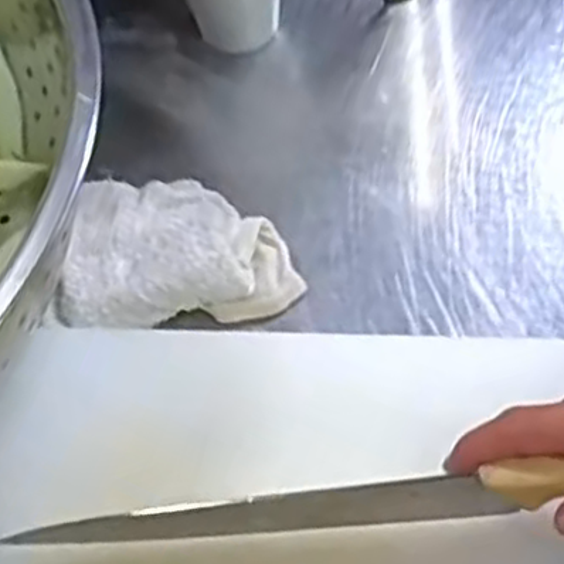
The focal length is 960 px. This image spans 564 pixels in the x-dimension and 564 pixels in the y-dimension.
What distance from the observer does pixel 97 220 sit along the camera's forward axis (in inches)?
22.56

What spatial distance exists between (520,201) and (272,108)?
0.179 metres

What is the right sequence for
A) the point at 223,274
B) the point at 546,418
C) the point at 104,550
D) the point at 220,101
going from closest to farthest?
1. the point at 546,418
2. the point at 104,550
3. the point at 223,274
4. the point at 220,101

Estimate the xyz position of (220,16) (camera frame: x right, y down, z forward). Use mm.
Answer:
(-40, -172, 634)

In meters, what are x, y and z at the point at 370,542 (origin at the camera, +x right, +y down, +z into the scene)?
(0.043, 0.127, 0.459)

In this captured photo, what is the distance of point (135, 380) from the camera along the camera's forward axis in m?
0.516

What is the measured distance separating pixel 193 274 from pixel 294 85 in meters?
0.198

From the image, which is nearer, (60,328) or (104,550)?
(104,550)

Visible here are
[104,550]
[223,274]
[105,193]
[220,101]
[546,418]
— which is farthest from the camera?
[220,101]

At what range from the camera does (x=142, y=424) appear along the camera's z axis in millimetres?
507

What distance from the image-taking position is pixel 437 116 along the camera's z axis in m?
0.619

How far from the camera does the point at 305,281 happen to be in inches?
21.96

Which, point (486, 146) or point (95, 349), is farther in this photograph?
point (486, 146)

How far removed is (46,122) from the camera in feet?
1.938

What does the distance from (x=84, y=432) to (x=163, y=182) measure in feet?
0.570

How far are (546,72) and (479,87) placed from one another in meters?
0.043

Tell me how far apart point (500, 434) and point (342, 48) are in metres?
0.355

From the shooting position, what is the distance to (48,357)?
0.528 meters

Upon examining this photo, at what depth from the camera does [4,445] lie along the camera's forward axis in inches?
19.92

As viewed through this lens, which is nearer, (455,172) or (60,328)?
(60,328)

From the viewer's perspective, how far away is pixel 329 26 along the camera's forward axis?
2.230 feet

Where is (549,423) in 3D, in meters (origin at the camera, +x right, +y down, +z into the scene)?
(0.111, 0.058, 0.390)

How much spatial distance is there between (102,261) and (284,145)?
14.5 cm
